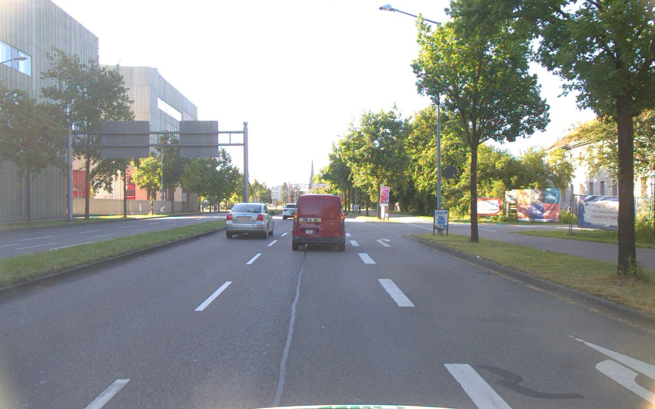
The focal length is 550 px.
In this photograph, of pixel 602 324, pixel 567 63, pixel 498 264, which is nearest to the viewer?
pixel 602 324

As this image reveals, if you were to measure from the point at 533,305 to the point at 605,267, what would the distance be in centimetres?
509

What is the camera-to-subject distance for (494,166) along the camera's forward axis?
52183 millimetres

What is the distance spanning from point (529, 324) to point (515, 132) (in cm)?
1317

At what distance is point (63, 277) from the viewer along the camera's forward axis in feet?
33.8

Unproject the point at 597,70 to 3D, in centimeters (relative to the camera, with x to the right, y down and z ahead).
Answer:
(483, -228, 1006)

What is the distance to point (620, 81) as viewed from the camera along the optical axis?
9.85 m

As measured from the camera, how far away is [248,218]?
22.1 meters

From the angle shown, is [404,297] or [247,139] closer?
[404,297]

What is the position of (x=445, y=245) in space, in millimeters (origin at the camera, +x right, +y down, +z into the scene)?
(3866, 1459, 18894)

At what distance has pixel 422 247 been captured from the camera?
1989 centimetres

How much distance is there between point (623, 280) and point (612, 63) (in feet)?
12.6

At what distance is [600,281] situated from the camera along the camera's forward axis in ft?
33.1

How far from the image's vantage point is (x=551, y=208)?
1688 inches

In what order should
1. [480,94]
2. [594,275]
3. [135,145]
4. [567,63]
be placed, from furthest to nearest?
[135,145] > [480,94] > [594,275] > [567,63]

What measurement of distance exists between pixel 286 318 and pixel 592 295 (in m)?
4.96

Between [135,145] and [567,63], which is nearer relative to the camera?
[567,63]

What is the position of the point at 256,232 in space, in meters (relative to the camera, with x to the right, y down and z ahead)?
(-3.09, 1.19, 22.12)

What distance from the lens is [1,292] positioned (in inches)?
325

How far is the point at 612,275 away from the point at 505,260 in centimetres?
365

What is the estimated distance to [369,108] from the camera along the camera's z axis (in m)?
50.2

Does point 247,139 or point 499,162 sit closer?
point 247,139

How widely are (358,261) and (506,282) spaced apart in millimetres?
4481
